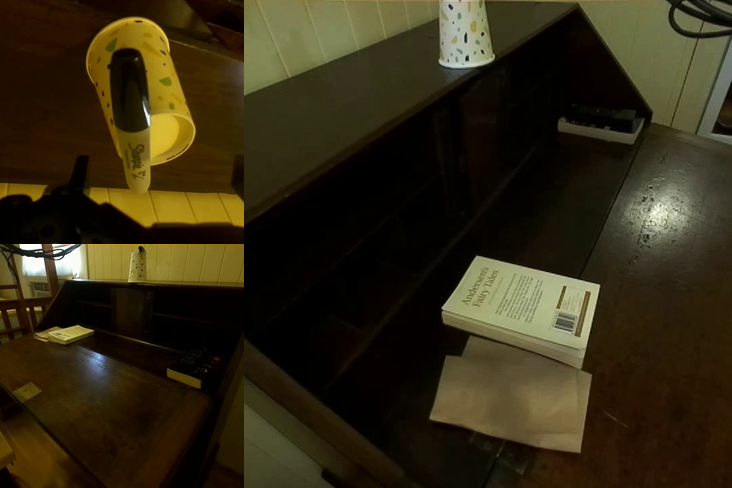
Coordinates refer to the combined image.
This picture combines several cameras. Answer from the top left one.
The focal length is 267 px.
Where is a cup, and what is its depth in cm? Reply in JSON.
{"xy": [156, 85], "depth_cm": 19.0}
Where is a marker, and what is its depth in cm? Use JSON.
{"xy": [130, 116], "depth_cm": 15.2}
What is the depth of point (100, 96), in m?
0.227
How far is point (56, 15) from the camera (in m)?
0.224
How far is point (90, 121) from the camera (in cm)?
32.3
